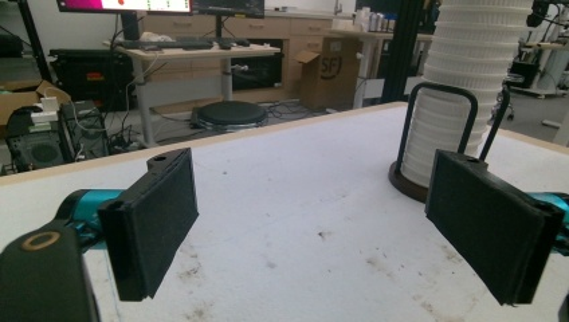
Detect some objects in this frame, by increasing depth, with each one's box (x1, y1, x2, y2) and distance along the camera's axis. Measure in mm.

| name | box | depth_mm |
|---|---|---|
| white plastic cup stack | [401, 0, 533, 188] | 268 |
| white desk | [0, 107, 569, 322] | 290 |
| black computer tower | [5, 106, 70, 172] | 1156 |
| black computer tower | [59, 101, 110, 161] | 1417 |
| black keyboard | [117, 39, 212, 50] | 1474 |
| black keyboard | [176, 36, 250, 47] | 1690 |
| white desk | [117, 44, 280, 146] | 1737 |
| white desk | [330, 30, 432, 109] | 2283 |
| cardboard box | [295, 38, 361, 110] | 2616 |

